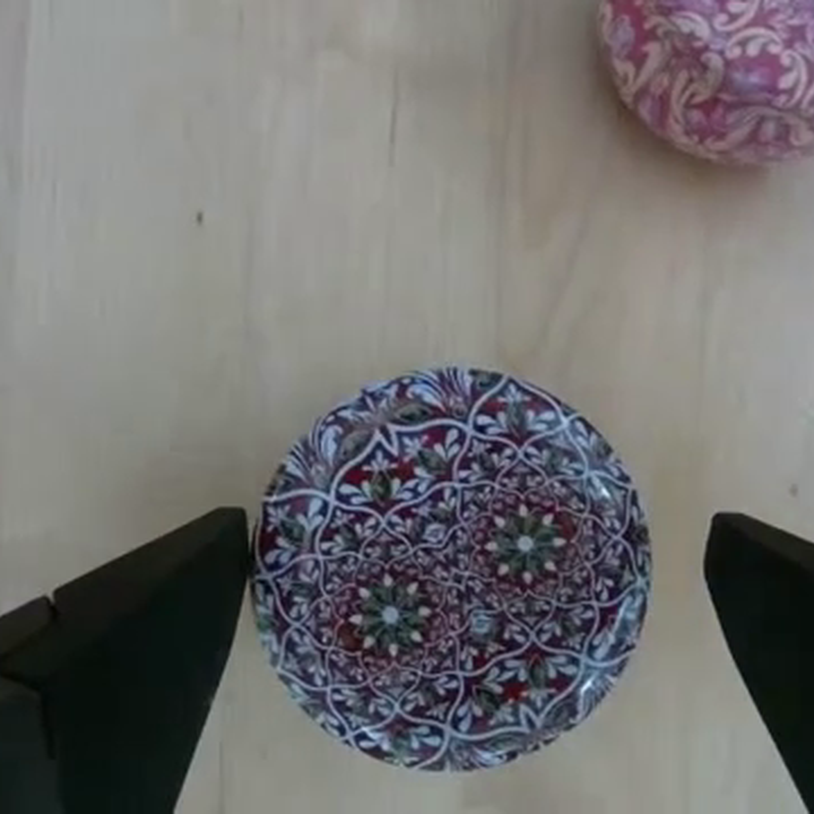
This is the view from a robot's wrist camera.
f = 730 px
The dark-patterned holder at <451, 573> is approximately 0.058 m in width.
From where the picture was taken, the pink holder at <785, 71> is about 0.115 m away.
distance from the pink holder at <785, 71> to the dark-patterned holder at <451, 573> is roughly 0.095 m
